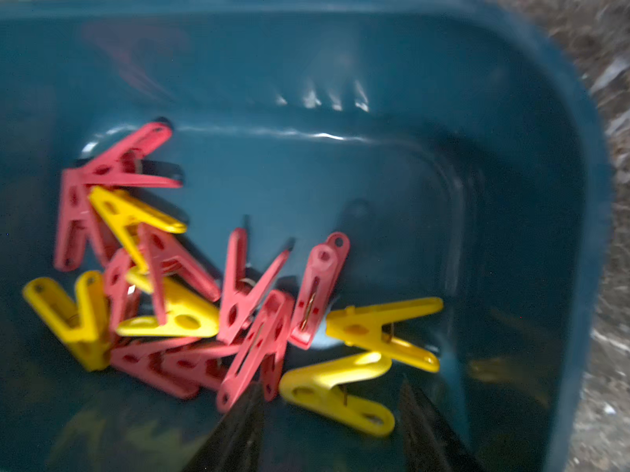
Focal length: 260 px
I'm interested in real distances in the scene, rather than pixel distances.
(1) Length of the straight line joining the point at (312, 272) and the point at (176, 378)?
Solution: I get 0.103 m.
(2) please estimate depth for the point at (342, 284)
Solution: Estimated at 0.137 m.
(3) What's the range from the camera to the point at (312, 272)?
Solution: 0.115 m from the camera.
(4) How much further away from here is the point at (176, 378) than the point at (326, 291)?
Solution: My estimate is 0.033 m.
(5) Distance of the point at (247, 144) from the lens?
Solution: 0.144 m.
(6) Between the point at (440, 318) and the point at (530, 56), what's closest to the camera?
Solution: The point at (530, 56).
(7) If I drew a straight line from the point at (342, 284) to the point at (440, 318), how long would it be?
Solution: They're about 0.050 m apart.
